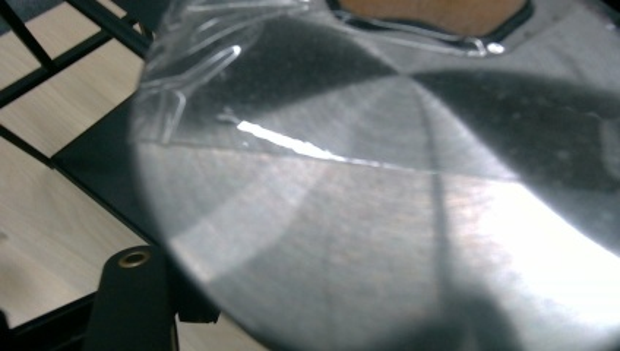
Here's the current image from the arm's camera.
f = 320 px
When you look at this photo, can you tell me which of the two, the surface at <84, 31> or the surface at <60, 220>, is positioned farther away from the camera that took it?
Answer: That's the surface at <84, 31>.
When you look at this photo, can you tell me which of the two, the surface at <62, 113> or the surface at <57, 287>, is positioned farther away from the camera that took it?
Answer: That's the surface at <62, 113>.
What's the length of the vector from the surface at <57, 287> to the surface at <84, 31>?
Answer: Just about 458 mm.
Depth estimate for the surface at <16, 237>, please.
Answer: Roughly 441 mm.
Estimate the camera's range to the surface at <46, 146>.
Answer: Maybe 492 mm.
